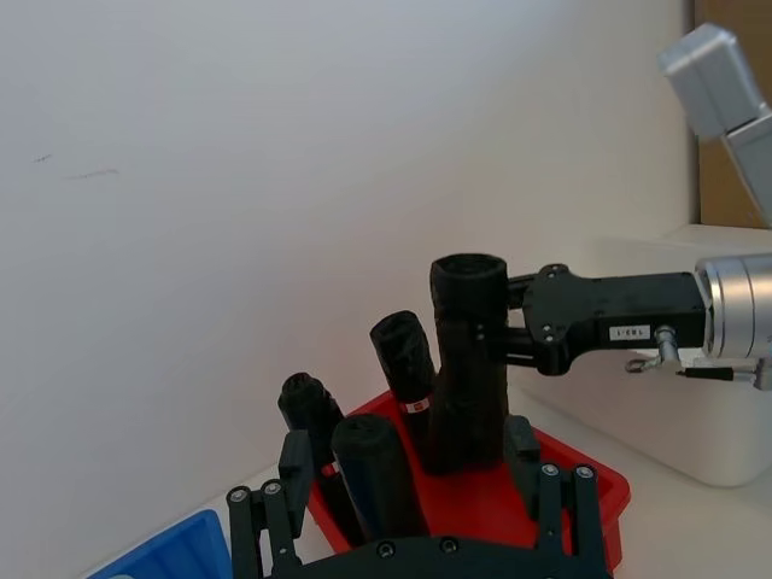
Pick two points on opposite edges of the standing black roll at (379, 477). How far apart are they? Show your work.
True size: about 3.9 cm
Endpoints: (347, 487), (409, 468)
Size in the image = sqrt((409 - 347)^2 + (487 - 468)^2) = 65 px
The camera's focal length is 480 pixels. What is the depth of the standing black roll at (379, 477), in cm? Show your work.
Distance from the camera = focal length * true size / size in the image = 480 * 3.9 / 65 = 28.8 cm
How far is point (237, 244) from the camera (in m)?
0.478
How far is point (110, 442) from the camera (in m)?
0.452
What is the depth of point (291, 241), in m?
0.505
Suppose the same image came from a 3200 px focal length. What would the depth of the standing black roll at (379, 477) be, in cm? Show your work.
Distance from the camera = focal length * true size / size in the image = 3200 * 3.9 / 65 = 192.0 cm
